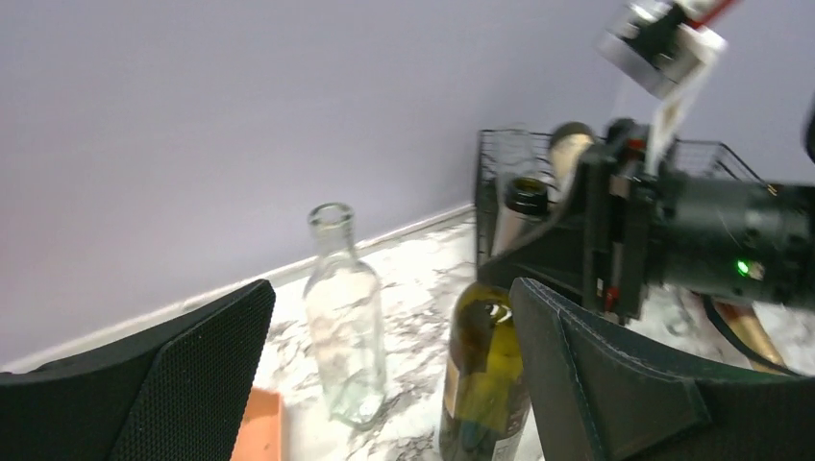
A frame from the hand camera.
Check the distance from my fingertips to the gold-capped bottle seen at (484, 405). Roughly is fine. Spell it out. twenty-two centimetres
